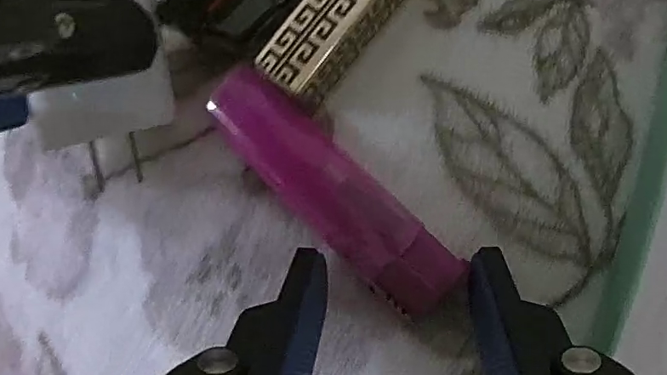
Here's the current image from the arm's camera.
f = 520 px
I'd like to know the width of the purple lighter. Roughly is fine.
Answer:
The width of the purple lighter is 18 millimeters.
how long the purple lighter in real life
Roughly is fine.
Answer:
Physically, the purple lighter is about 74 millimeters in length.
